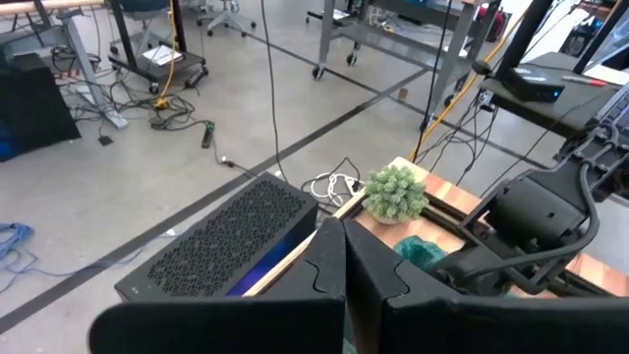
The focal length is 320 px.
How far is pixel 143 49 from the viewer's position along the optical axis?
2860mm

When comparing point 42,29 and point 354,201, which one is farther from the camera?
point 42,29

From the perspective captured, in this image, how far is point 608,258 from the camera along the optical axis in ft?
5.922

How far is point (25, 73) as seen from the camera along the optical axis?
1784mm

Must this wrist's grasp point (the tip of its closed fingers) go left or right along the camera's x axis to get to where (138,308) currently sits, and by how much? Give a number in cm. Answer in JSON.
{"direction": "left", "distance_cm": 2.9}

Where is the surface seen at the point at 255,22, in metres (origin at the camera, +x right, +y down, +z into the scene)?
(-0.769, -1.959, 3.928)

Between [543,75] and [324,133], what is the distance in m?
1.662

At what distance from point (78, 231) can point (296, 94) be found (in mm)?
1938

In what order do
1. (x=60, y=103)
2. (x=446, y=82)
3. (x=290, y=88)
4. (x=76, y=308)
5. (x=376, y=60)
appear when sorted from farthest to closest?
(x=376, y=60) → (x=290, y=88) → (x=446, y=82) → (x=60, y=103) → (x=76, y=308)

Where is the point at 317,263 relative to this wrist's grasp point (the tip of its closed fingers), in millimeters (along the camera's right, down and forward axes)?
(-10, 0, -38)

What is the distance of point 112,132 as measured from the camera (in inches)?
86.97

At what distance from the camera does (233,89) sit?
2.811 m

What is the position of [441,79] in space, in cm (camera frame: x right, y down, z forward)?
(99.8, -80.6, 253.1)

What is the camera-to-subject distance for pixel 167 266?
87.1 cm

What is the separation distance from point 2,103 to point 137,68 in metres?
0.994

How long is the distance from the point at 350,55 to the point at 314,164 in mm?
1851

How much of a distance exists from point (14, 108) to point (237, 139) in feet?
4.198

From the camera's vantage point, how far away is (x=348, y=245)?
8.4 centimetres

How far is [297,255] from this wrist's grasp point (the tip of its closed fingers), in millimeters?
612

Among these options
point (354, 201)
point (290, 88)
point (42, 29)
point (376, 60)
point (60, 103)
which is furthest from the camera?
point (376, 60)

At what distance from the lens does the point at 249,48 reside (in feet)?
11.554

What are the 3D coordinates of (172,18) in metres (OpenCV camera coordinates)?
(-1.223, -1.369, 2.668)

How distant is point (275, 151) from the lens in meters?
2.240

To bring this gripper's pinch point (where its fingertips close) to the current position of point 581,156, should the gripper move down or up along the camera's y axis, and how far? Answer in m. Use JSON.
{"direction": "up", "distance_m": 0.045}

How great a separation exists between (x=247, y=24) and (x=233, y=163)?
8.229ft

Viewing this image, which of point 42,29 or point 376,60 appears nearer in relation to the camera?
point 42,29
